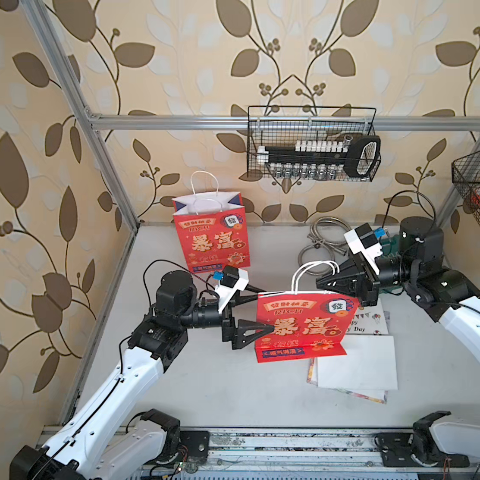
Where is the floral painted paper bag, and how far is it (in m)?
(380, 396), 0.832 m
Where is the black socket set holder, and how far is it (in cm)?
(360, 156), 85.2 cm
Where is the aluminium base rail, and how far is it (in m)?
(246, 461), 0.740 m
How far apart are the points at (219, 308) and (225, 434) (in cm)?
38.7
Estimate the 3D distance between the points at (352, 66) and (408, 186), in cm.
47.8
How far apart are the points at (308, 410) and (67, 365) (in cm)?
64.6
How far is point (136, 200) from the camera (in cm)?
118.7
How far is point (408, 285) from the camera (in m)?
0.549
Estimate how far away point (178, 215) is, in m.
0.898
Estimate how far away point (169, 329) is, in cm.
57.0
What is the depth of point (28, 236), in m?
0.730
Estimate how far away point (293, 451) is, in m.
0.763
